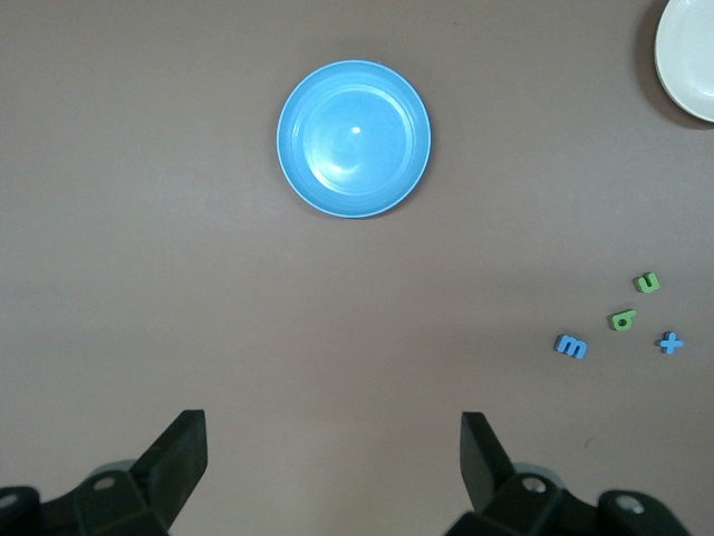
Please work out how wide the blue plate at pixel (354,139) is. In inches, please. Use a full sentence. In reality, the blue plate at pixel (354,139) is 7.9 inches wide.
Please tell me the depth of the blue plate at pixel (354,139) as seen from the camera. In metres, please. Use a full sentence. The depth of the blue plate at pixel (354,139) is 0.573 metres.
